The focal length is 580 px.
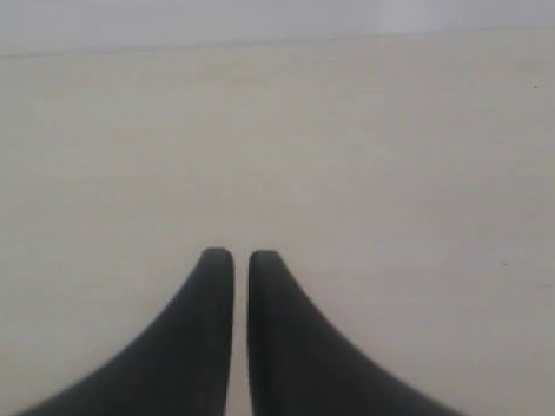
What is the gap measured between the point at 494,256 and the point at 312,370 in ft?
1.10

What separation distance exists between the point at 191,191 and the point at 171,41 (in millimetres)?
270

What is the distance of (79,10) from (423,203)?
43.0 cm

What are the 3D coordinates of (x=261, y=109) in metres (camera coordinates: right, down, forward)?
(-0.016, -0.094, 0.544)

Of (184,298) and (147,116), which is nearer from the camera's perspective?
(184,298)

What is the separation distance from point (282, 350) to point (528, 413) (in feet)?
0.86

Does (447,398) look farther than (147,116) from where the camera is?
No

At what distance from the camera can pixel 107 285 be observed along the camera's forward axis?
14.64 inches

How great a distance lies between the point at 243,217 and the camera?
0.42 metres

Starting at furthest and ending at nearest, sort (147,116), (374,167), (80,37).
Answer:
1. (80,37)
2. (147,116)
3. (374,167)

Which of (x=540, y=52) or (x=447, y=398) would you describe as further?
(x=540, y=52)

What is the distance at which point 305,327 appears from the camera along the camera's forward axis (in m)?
0.08

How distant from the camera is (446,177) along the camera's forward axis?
44.8 centimetres

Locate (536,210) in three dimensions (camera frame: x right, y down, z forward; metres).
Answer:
(0.178, 0.001, 0.414)

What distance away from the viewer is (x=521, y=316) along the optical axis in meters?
0.34

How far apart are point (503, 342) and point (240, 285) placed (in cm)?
26.7

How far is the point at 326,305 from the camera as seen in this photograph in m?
0.35

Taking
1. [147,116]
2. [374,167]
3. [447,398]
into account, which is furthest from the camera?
[147,116]

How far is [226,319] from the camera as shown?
9.0cm

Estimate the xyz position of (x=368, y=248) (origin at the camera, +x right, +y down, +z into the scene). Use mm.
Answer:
(60, 26, 390)

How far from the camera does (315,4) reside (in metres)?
0.62

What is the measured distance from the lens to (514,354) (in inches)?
12.69

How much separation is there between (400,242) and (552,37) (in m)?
0.39
